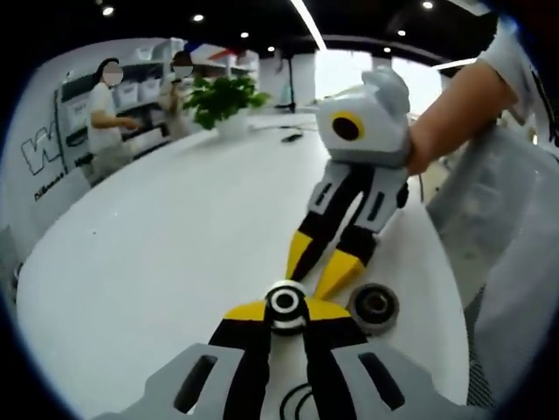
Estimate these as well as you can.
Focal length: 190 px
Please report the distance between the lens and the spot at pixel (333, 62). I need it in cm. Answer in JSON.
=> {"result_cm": 328.9}
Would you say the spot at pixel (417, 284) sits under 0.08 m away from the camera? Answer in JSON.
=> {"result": false}
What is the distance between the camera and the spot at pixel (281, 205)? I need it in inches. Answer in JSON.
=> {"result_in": 10.5}
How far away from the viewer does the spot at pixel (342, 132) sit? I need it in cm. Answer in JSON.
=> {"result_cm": 13.4}
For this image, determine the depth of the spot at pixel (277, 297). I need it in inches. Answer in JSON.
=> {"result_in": 4.9}
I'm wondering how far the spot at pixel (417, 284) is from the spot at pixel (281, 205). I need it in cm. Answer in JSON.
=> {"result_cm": 20.3}
